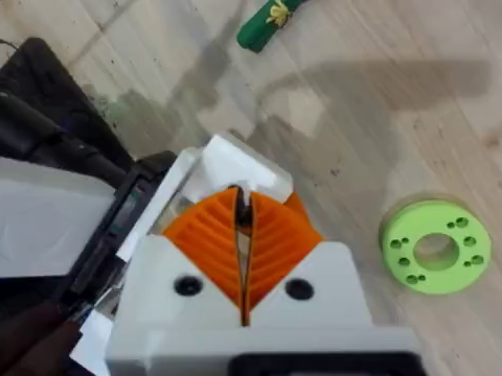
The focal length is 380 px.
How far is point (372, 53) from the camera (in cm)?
33.7
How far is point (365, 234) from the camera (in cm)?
37.8
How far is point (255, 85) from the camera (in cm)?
36.8
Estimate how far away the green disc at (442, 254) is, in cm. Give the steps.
Actual size ≈ 9.2 cm
Edge pixels: (399, 211), (470, 282)
Size in pixels = √((470 − 399)² + (282 − 211)²) = 100 px
Depth = focal length × actual size ÷ size in pixels = 380 × 9.2 ÷ 100 = 35.0 cm
